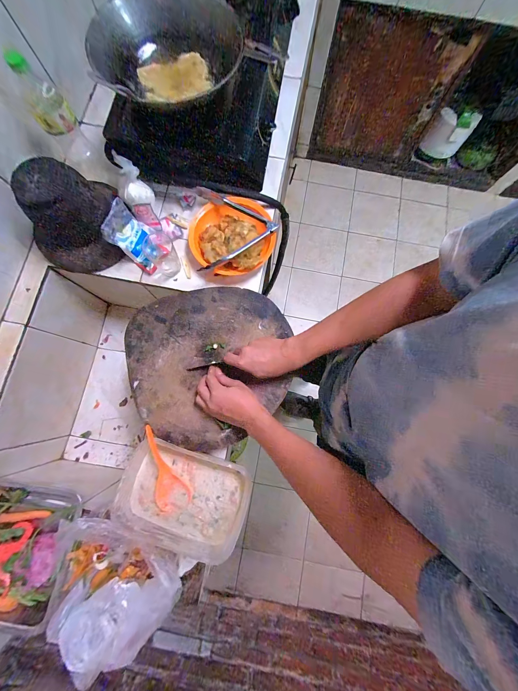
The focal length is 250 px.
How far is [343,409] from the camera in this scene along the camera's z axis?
451 millimetres

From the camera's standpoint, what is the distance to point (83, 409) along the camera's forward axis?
83.5cm

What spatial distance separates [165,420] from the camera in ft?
1.72

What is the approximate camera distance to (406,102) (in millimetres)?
1254

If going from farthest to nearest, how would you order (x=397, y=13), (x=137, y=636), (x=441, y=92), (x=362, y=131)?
(x=362, y=131) → (x=441, y=92) → (x=397, y=13) → (x=137, y=636)

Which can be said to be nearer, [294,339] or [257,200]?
[294,339]

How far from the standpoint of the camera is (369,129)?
1.42 meters

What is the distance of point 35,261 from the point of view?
63.4cm

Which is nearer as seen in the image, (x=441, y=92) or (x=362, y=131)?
(x=441, y=92)

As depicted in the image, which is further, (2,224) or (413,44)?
(413,44)

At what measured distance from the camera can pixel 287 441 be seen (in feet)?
1.36

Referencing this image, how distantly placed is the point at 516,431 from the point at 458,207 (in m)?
2.04

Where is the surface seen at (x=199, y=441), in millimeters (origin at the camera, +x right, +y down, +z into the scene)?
(-121, 195, 515)

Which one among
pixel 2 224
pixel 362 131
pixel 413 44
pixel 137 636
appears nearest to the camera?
pixel 137 636

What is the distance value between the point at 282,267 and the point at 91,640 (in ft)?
4.81

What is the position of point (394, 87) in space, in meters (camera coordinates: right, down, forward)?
(0.617, -1.176, 1.161)

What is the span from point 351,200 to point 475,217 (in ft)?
2.69

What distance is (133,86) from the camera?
524mm

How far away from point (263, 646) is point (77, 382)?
1.19m

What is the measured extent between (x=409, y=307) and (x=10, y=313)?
2.797 ft

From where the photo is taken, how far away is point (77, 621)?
432mm

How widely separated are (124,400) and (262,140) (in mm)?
867

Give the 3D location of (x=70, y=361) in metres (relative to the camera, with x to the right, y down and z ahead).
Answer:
(-0.560, 0.049, 0.754)
